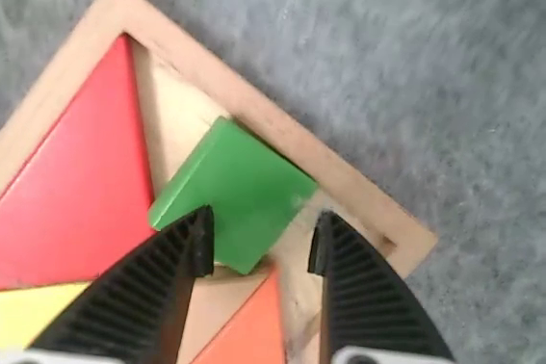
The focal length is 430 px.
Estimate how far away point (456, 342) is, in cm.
15.5
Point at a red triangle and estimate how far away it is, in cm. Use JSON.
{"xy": [71, 212], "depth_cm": 12.7}
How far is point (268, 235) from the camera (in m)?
0.130
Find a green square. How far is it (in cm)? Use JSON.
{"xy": [255, 192], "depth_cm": 12.7}
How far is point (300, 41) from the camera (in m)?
0.131
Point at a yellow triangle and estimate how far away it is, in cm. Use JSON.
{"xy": [8, 320], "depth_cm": 13.3}
